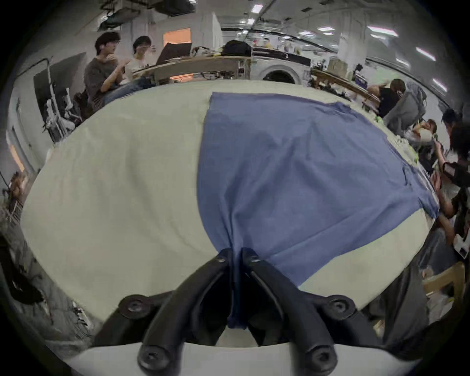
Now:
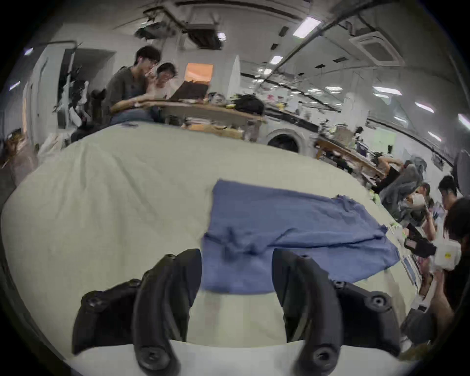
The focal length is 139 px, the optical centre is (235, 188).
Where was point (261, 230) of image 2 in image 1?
[254, 111]
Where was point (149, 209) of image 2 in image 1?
[154, 118]
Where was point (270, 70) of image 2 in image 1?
[253, 19]
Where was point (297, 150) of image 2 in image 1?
[293, 82]
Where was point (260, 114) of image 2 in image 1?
[248, 56]
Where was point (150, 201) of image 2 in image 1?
[155, 115]
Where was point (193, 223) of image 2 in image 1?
[193, 115]
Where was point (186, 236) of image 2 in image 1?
[187, 121]
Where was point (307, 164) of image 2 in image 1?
[303, 89]
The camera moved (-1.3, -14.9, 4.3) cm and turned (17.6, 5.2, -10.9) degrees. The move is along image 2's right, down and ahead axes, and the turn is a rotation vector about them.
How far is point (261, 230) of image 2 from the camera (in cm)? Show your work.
In image 1: (254, 111)
Lens distortion: too large to triangulate
Depth ≈ 26.3 cm
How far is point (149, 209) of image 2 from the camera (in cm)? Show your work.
In image 1: (154, 118)
Lens distortion: too large to triangulate
Depth ≈ 23.7 cm
